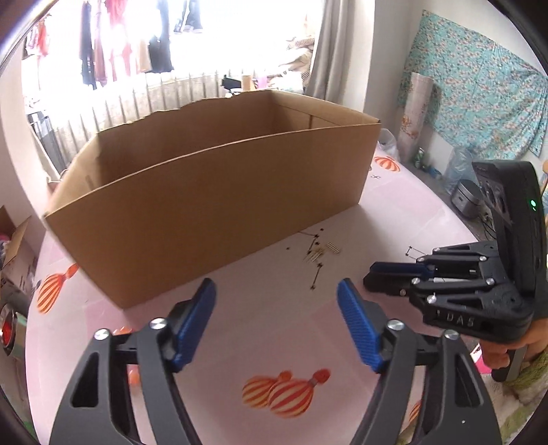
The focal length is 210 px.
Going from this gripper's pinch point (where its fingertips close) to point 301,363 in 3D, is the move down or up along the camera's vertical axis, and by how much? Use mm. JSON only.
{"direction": "down", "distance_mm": 50}

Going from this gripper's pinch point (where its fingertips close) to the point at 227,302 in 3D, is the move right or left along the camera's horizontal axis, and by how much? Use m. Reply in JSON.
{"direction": "left", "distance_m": 0.034}

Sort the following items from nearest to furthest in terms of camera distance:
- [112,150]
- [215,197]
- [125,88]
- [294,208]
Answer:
[215,197] < [294,208] < [112,150] < [125,88]

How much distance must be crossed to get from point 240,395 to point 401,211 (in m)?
0.252

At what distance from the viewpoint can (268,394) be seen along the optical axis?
99 mm

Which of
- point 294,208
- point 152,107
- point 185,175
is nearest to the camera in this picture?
point 185,175

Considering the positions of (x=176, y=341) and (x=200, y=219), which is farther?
(x=200, y=219)

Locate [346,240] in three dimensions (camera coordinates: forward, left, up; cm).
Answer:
(19.1, -6.8, -1.0)

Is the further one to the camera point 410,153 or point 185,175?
point 410,153

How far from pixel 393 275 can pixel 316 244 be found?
74 mm

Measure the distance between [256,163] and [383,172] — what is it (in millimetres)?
264

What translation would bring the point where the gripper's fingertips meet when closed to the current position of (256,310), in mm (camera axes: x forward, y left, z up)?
(11, 13, -22)

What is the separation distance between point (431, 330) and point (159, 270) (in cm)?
21.3

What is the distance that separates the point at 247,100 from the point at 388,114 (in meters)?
1.556

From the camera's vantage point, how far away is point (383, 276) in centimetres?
14.2

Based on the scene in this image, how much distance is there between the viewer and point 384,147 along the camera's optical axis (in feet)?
4.072

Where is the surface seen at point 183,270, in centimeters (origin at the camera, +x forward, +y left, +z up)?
(14.2, 6.7, -2.9)

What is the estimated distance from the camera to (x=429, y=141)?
1259mm

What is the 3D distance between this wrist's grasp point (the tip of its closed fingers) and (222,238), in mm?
49

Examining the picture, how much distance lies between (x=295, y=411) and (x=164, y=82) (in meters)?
2.198

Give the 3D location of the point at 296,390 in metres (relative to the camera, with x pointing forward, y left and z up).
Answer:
(0.102, -0.013, -0.098)

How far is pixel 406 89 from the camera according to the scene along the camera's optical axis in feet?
3.781

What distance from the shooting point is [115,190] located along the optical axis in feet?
0.261

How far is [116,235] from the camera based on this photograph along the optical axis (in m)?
0.094

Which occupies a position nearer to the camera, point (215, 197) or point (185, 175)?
point (185, 175)

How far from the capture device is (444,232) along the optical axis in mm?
202

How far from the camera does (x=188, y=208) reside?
0.369 feet
